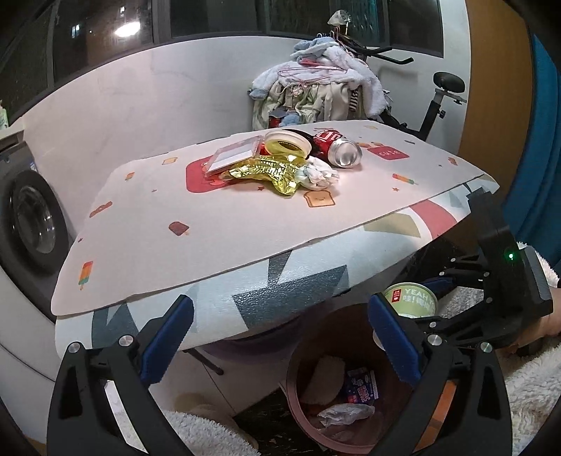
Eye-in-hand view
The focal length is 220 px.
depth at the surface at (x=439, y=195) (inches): 12
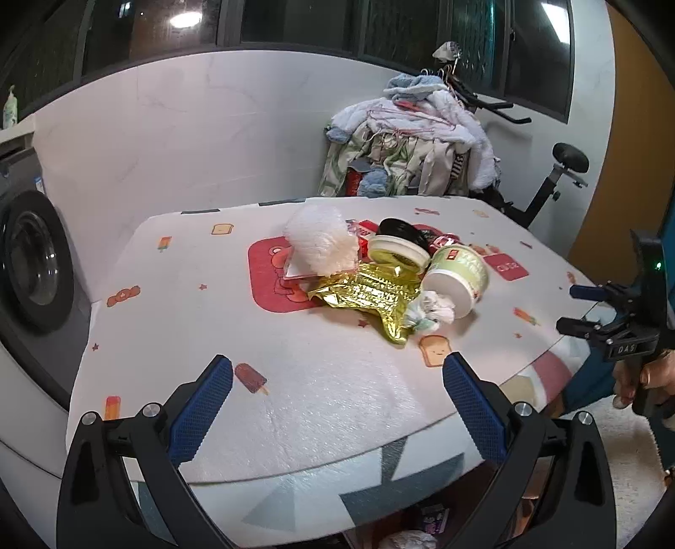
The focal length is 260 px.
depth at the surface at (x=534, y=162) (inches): 41
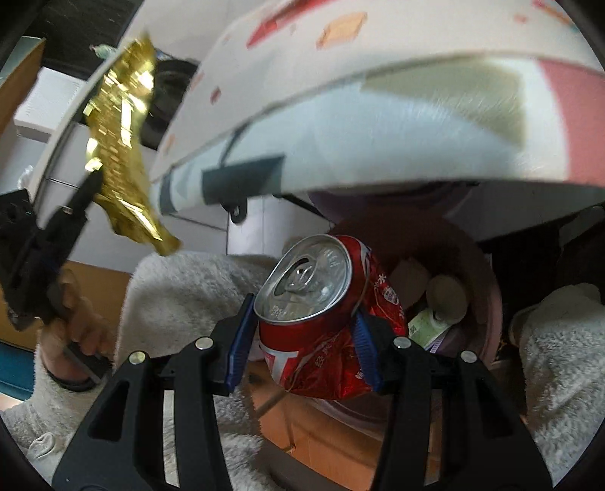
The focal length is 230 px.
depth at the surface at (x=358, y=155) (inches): 4
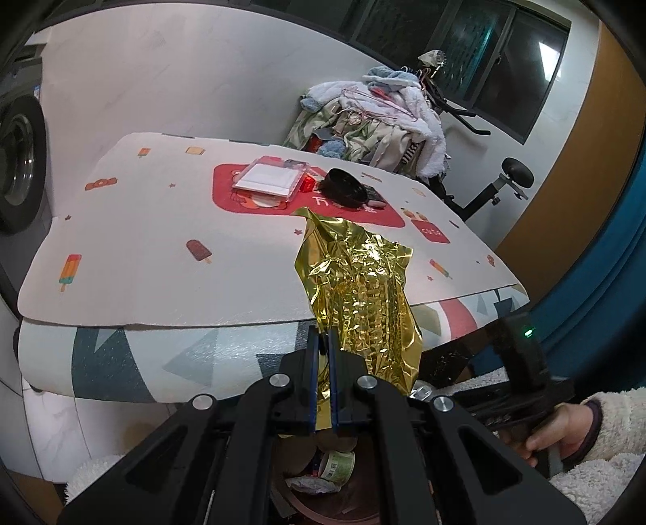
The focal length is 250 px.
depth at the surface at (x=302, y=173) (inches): 17
